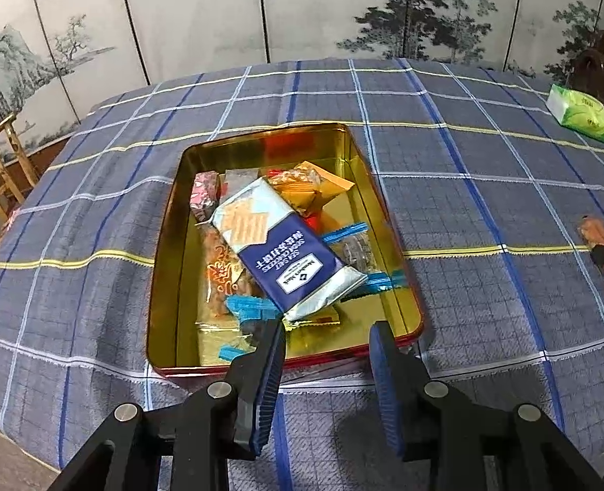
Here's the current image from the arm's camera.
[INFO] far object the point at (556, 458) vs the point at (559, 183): The point at (559, 183)
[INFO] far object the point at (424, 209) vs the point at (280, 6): The point at (280, 6)
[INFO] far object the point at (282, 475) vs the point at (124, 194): The point at (124, 194)
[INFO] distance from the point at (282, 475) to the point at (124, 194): 34.8 centimeters
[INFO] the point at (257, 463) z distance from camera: 17.1 centimeters
